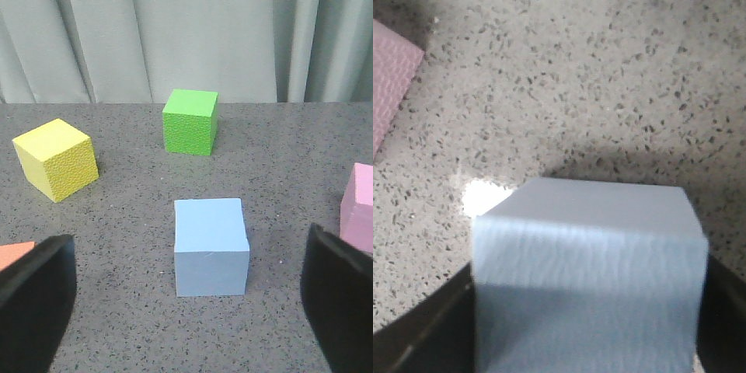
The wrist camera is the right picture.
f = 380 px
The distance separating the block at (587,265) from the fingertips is 22mm.
